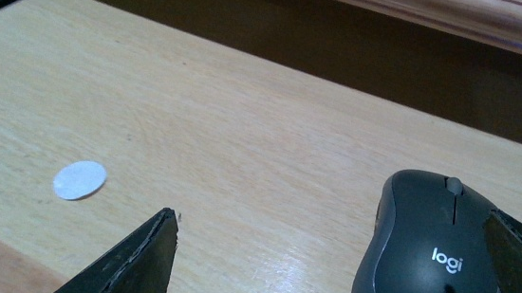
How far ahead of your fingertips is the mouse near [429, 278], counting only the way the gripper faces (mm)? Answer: 19 mm
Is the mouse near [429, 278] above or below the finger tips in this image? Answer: below
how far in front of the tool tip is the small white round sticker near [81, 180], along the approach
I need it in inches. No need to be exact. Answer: 3 in
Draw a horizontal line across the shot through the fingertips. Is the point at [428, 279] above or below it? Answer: below
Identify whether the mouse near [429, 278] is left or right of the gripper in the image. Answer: right
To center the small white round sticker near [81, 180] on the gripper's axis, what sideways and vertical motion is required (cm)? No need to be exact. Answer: 12 cm left / 5 cm down
